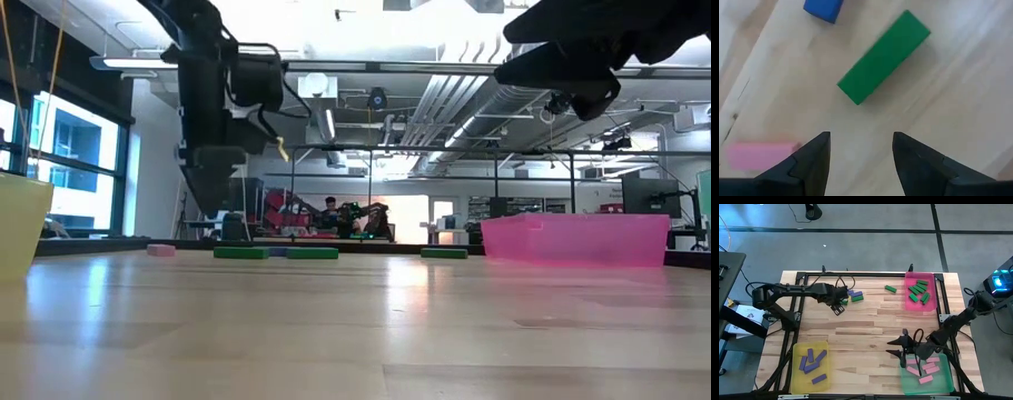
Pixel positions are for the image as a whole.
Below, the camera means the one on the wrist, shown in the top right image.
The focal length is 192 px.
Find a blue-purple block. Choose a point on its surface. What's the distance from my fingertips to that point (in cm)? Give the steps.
Where the fingertips would meet: at (864, 141), depth ≈ 11.0 cm
Blue-purple block: at (824, 9), depth ≈ 15.1 cm
Forward = object depth − fingertip depth = 15.1 − 11.0 = 4.1 cm
Right of the fingertips ≈ -2.7 cm
Down from the fingertips ≈ -9.7 cm
Straight-line distance = √(forward² + right² + down²) = √(4.1² + (-2.7)² + (-9.7)²) = 10.9 cm
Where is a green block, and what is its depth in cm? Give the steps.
Pixel: (883, 56)
Opposite edges: (848, 96), (918, 20)
Apparent span = √((918 − 848)² + (96 − 20)²) = 103 px
True span ≈ 7.6 cm
Depth = focal length × true span ÷ apparent span = 192 × 7.6 ÷ 103 = 14.2 cm
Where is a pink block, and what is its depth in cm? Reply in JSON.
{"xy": [760, 154], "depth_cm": 20.5}
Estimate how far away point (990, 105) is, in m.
0.148
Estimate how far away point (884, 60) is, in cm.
14.6
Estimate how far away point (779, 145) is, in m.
0.198
